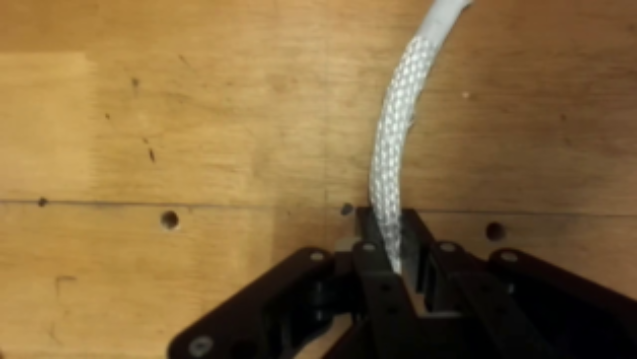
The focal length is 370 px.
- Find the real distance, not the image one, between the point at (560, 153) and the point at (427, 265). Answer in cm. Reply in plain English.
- The segment joining the point at (560, 153) and the point at (427, 265) has a length of 9.2 centimeters.
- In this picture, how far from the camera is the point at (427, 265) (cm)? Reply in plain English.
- Looking through the camera, the point at (427, 265) is about 12.8 centimeters away.
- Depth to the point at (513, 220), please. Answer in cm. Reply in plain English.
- The camera is separated from the point at (513, 220) by 16.9 centimeters.
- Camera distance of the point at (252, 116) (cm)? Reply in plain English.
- Measured from the camera, the point at (252, 116) is 17.9 centimeters away.
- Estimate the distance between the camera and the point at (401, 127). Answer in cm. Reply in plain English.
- The depth of the point at (401, 127) is 15.7 centimeters.
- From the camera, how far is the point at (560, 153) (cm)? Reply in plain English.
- The camera sees the point at (560, 153) at a depth of 16.6 centimeters.
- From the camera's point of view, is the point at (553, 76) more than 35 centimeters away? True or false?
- false
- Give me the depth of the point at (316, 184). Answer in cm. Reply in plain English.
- The z-distance from the camera to the point at (316, 184) is 17.8 centimeters.
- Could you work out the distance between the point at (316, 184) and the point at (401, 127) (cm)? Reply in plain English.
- The vector from the point at (316, 184) to the point at (401, 127) has a length of 4.9 centimeters.
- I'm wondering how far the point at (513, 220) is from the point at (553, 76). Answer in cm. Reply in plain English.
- The point at (553, 76) and the point at (513, 220) are 6.8 centimeters apart.
